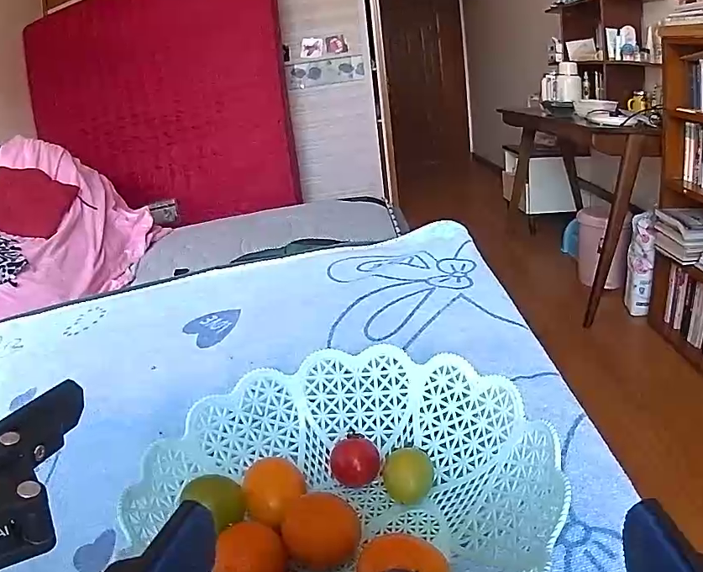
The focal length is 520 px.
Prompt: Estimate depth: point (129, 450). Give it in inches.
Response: Approximately 13.9 inches

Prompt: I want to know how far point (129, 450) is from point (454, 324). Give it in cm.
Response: Approximately 28.6 centimeters

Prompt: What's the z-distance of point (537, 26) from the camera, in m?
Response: Approximately 3.090 meters

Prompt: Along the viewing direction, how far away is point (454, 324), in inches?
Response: Approximately 17.2 inches

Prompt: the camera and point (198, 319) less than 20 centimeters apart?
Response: No

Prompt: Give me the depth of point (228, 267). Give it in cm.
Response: Approximately 66.3 centimeters

